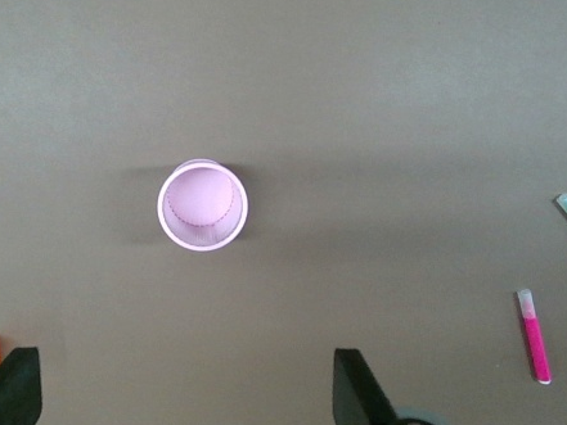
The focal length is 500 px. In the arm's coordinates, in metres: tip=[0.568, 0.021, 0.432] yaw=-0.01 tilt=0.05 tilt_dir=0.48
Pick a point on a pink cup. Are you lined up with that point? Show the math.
Pink cup: pixel (202, 199)
Where the gripper would land: (196, 220)
Offset right in the image ≈ 0.008 m
Offset up in the image ≈ 0.024 m
Image right, in the arm's axes = (cos(yaw), sin(yaw)) = (cos(-0.01), sin(-0.01)) = (1.000, -0.010)
Image up, in the arm's axes = (-sin(yaw), cos(yaw)) = (0.010, 1.000)
Move = offset right × image right + offset up × image up = 0.008 × (1.000, -0.010) + 0.024 × (0.010, 1.000) = (0.008, 0.024) m
New position = tip + move = (0.568, 0.021) + (0.008, 0.024) = (0.576, 0.045) m
Length of the move = √(0.008² + 0.024²) = 0.025 m
Lined up (within 0.02 m)? 0.025 ≥ 0.02, so no
